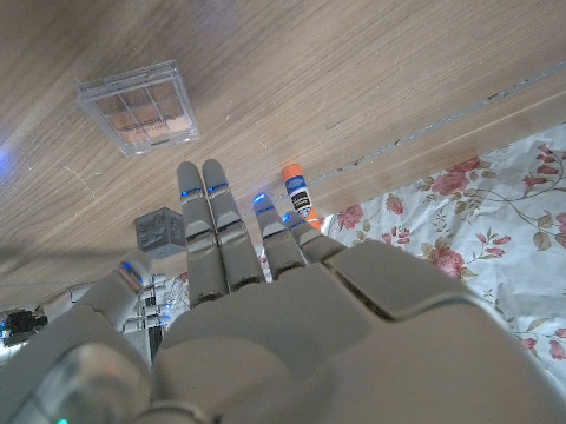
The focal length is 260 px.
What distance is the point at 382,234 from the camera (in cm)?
64.7

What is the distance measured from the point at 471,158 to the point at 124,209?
2.198 ft

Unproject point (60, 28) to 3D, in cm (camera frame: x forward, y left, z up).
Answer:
(12.9, 12.1, 9.3)

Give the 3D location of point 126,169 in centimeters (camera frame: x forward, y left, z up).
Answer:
(25.5, 16.4, 4.2)

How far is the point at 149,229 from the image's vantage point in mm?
362

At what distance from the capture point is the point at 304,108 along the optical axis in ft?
0.89

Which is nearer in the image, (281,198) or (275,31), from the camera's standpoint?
(275,31)

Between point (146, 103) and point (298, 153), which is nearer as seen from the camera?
point (146, 103)

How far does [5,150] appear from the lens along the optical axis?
7.11 inches

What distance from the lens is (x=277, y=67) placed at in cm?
21.0

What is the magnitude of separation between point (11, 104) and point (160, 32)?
113mm

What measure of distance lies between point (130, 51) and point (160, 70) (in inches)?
0.83

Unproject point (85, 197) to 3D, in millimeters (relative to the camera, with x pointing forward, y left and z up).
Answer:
(274, 229, 16)

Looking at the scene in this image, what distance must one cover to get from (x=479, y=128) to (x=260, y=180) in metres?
0.35

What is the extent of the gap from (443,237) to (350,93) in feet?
1.44

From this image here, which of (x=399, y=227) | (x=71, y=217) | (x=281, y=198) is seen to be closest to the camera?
(x=71, y=217)

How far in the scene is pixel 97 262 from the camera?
48.7cm

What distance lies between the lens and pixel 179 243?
377mm

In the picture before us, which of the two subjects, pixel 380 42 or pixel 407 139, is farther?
pixel 407 139

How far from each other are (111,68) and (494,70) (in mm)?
375

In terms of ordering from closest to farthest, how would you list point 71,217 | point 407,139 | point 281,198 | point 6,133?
point 6,133 < point 71,217 < point 407,139 < point 281,198

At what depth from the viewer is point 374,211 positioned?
2.195 feet

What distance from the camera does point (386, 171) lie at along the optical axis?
0.52 metres
